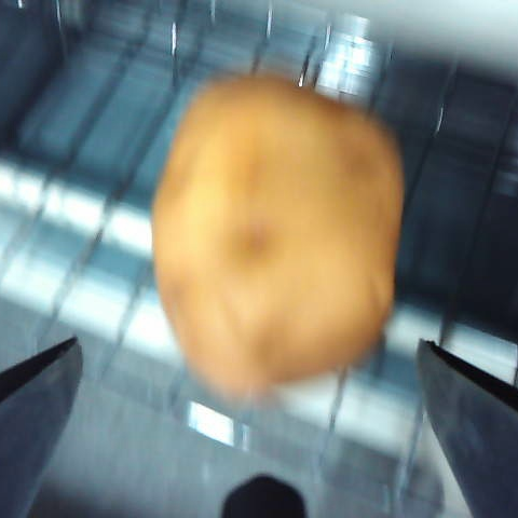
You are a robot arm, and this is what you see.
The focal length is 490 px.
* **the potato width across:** 5.9 centimeters
